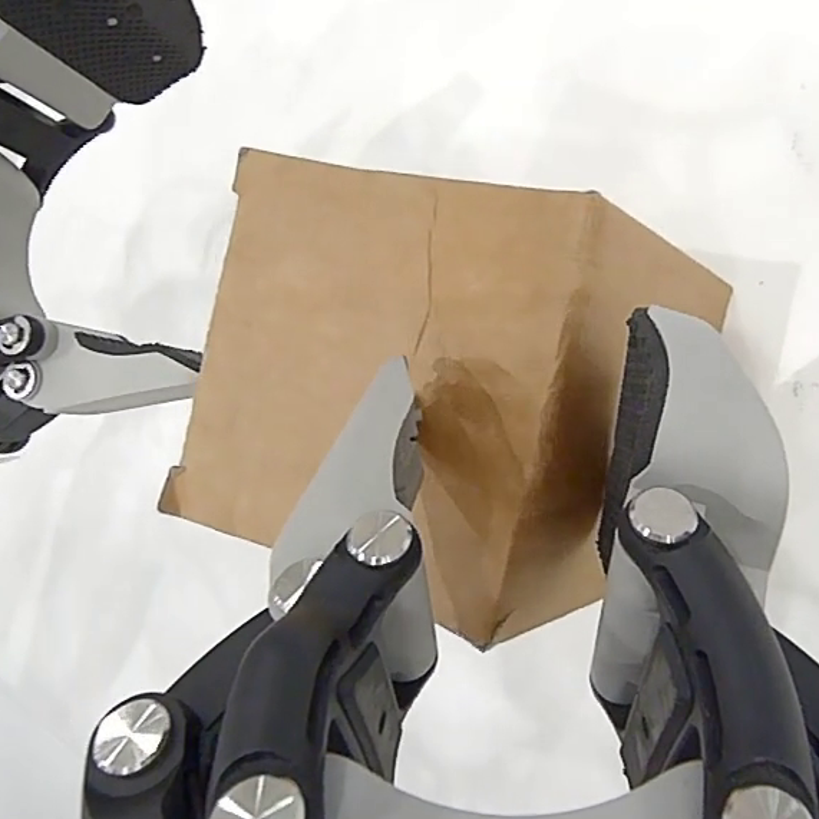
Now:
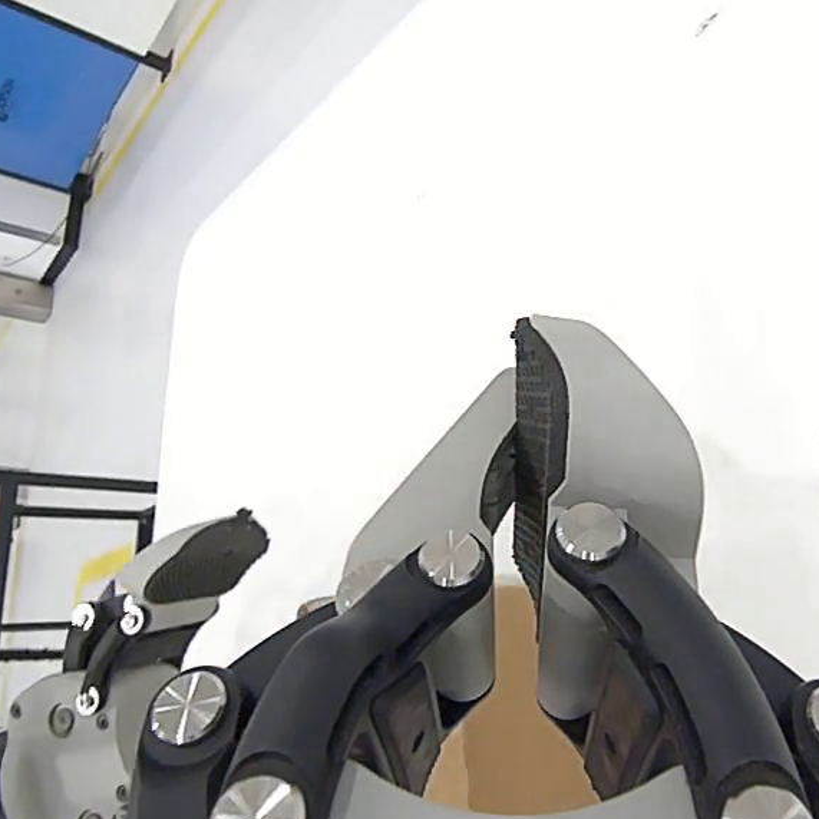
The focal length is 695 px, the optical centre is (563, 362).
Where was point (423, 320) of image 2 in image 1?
out of view
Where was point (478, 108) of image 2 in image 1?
out of view
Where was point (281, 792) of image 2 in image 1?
on the gripper
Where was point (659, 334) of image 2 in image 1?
out of view
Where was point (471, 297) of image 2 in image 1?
out of view
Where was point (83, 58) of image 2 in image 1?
out of view
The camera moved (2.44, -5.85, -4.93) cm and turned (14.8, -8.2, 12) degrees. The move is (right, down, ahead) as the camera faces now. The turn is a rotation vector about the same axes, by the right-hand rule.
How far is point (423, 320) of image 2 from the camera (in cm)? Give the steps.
Same point in image 1: out of view, so can't triangulate
Depth: about 35.4 cm
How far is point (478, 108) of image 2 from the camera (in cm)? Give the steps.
Same point in image 1: out of view, so can't triangulate
Depth: about 35.2 cm
